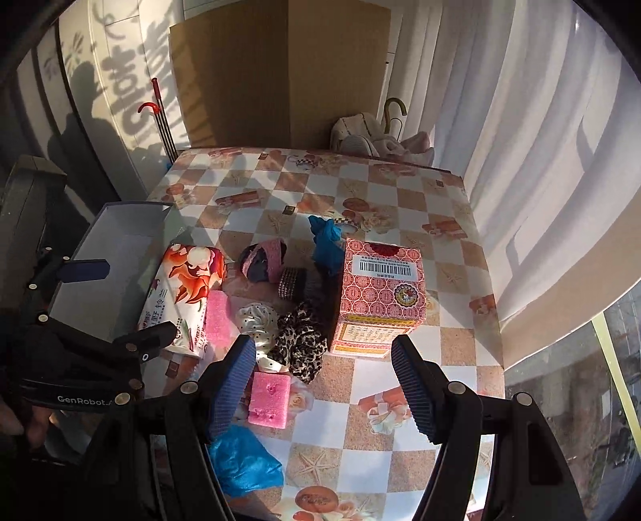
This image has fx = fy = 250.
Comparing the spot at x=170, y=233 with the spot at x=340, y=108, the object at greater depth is the spot at x=340, y=108.
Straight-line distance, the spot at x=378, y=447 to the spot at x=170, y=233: 429 millimeters.
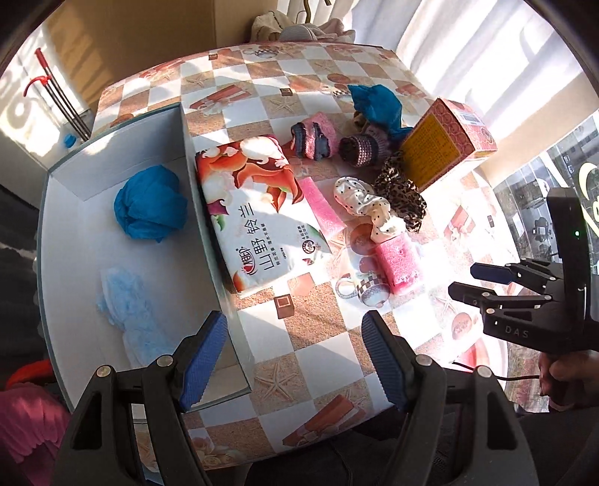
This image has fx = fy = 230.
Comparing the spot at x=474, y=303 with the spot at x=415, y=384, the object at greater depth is the spot at x=474, y=303.
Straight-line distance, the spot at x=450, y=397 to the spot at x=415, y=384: 16 millimeters.
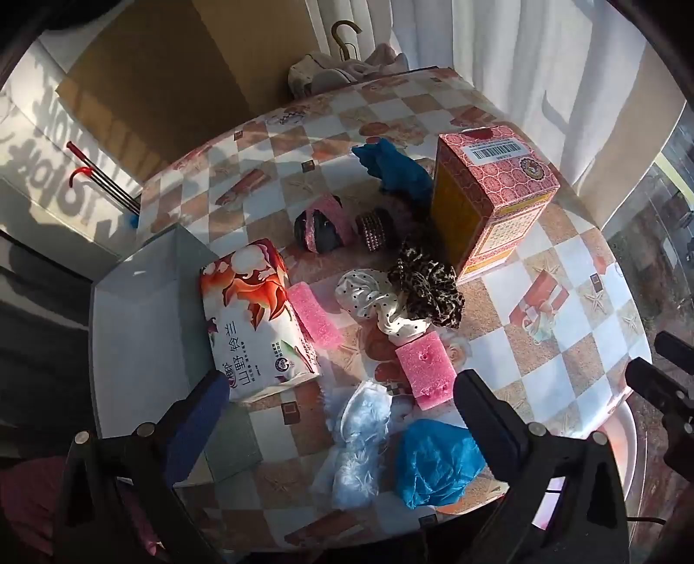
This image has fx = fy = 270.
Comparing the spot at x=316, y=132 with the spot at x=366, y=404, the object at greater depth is the spot at x=316, y=132.
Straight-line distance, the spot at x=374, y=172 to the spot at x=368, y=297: 147 millimeters.
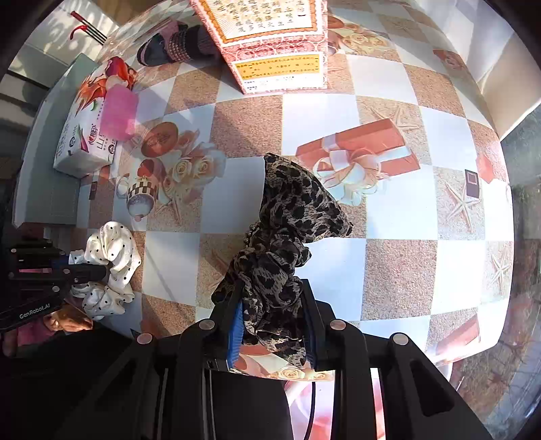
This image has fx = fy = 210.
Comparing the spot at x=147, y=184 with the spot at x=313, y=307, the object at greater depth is the spot at x=147, y=184.
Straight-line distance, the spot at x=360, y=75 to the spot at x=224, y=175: 160 millimeters.
